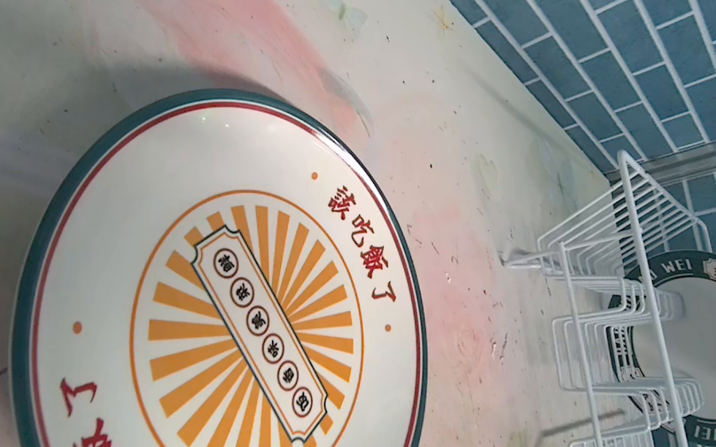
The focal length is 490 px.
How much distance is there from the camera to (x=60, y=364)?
158 millimetres

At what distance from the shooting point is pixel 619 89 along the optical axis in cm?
62.0

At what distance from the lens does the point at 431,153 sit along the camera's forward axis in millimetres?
383

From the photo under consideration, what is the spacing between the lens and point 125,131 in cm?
17.7

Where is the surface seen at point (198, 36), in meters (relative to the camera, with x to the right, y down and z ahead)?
(-0.079, -0.086, 0.241)

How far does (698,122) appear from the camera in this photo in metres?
0.68

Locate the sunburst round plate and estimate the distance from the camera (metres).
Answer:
(222, 323), 0.216 metres

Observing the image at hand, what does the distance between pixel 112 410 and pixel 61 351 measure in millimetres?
29

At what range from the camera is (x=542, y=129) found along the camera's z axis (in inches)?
22.83

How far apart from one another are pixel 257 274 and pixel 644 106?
0.62 meters

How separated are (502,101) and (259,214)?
0.35 metres

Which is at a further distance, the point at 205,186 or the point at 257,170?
the point at 257,170

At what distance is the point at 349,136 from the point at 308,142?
6.0 centimetres

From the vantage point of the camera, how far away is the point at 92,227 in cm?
17.7

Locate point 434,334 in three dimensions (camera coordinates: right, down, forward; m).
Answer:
(0.051, 0.070, 0.335)

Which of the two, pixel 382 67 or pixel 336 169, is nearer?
pixel 336 169

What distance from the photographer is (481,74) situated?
48.5cm

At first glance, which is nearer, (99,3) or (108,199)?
(108,199)
